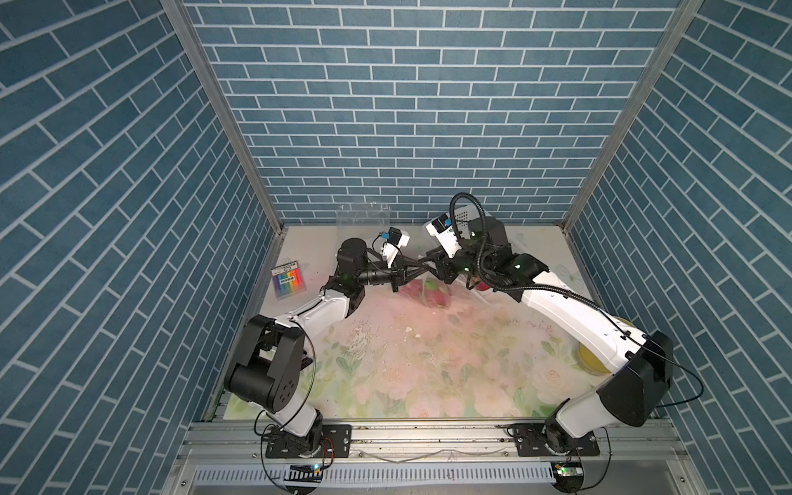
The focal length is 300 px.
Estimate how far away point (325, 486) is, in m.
0.702
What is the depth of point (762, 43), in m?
0.580
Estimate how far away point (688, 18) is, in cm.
72.3
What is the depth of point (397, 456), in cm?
74.3
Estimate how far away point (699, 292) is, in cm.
70.2
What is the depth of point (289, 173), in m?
1.085
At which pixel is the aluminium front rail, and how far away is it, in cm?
(388, 458), 73.6 cm
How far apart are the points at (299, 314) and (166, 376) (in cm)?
43.2
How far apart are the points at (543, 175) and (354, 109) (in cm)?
68.9
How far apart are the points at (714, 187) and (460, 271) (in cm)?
58.6
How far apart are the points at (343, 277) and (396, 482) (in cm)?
49.1
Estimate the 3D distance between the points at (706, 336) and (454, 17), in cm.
94.4
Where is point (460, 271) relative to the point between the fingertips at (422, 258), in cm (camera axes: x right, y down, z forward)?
8.1, 2.6, -9.3
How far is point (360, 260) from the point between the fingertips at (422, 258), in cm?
16.0
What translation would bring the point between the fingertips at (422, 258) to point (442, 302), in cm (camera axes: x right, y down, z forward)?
6.3, 12.9, 13.0
